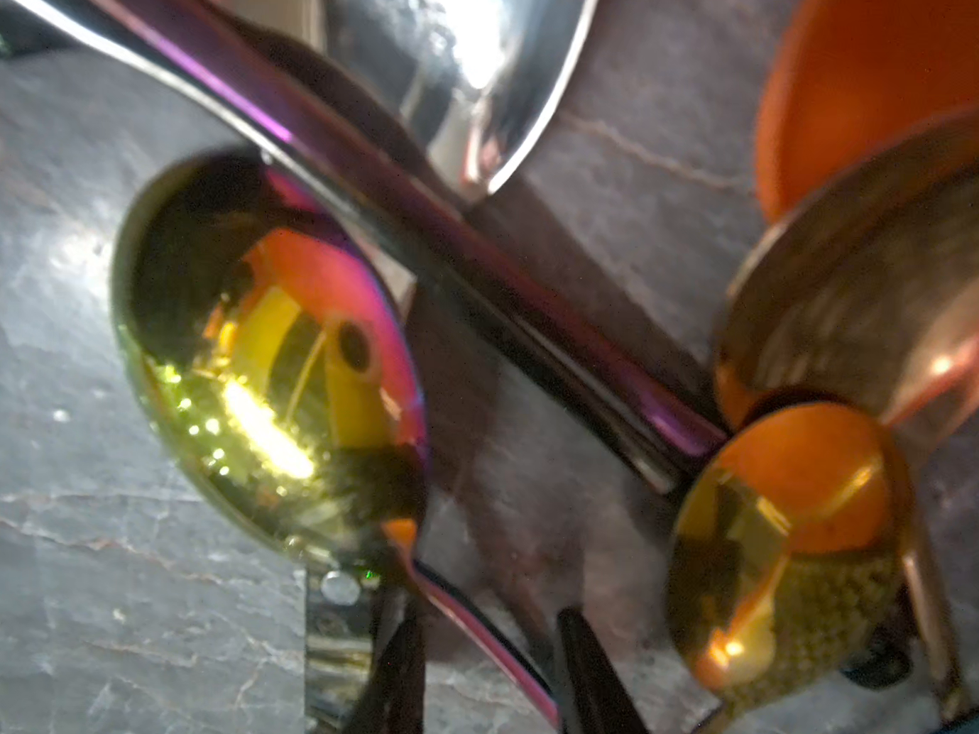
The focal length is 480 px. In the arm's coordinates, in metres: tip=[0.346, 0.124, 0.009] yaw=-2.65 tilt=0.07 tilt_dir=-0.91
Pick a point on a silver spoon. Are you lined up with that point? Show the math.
Silver spoon: at (478, 52)
Spot straight below the gripper: (491, 649)
Offset right in the picture ≈ -0.003 m
Offset up in the picture ≈ 0.094 m
Picture right, in the arm's axes = (cos(yaw), sin(yaw)) = (cos(-2.65), sin(-2.65)) = (-0.882, -0.472)
Picture up, in the arm's axes = (-sin(yaw), cos(yaw)) = (0.472, -0.882)
Move = offset right × picture right + offset up × picture up = -0.003 × (-0.882, -0.472) + 0.094 × (0.472, -0.882) = (0.047, -0.081) m
Goal = tip + move = (0.346, 0.124) + (0.047, -0.081) = (0.393, 0.043) m
Length of the move = √(0.047² + (-0.081)²) = 0.094 m
Lined up (within 0.02 m)? 0.094 ≥ 0.02, so no
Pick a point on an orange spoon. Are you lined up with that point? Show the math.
Orange spoon: at (956, 69)
Spot straight below the gripper: (491, 649)
Offset right in the picture ≈ 0.052 m
Offset up in the picture ≈ 0.093 m
Picture right, in the arm's axes = (cos(yaw), sin(yaw)) = (cos(-2.65), sin(-2.65)) = (-0.882, -0.472)
Picture up, in the arm's axes = (-sin(yaw), cos(yaw)) = (0.472, -0.882)
Move = offset right × picture right + offset up × picture up = 0.052 × (-0.882, -0.472) + 0.093 × (0.472, -0.882) = (-0.002, -0.107) m
Goal = tip + move = (0.346, 0.124) + (-0.002, -0.107) = (0.344, 0.017) m
Length of the move = √((-0.002)² + (-0.107)²) = 0.107 m
Lined up (within 0.02 m)? 0.107 ≥ 0.02, so no
